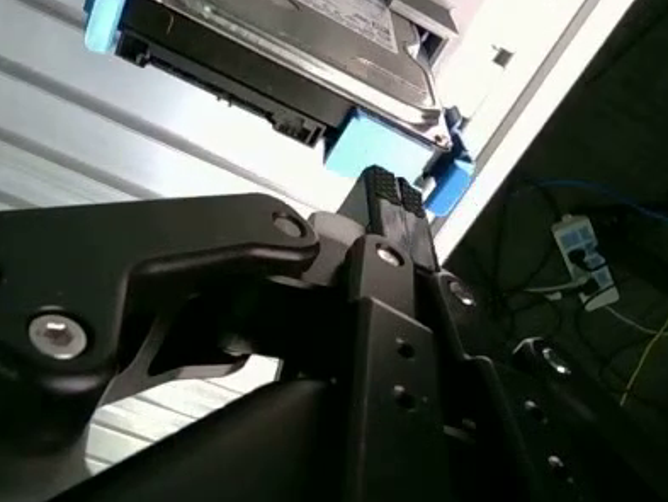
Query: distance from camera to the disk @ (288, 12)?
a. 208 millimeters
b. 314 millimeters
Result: a
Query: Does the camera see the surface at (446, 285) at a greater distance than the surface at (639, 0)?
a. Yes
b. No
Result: b
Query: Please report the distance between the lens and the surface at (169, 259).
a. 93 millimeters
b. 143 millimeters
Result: a
